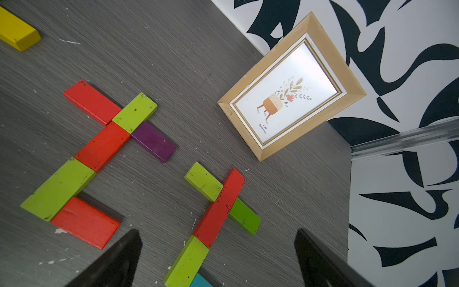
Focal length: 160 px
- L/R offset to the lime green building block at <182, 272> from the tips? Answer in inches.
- Approximately 2.0 in to the left.
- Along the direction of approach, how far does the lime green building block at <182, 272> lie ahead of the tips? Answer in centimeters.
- Still 5.3 cm.
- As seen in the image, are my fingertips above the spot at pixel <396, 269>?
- Yes.
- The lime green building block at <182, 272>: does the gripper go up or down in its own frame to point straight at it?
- It's down.
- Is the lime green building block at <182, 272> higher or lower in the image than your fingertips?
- The lime green building block at <182, 272> is lower in the image.
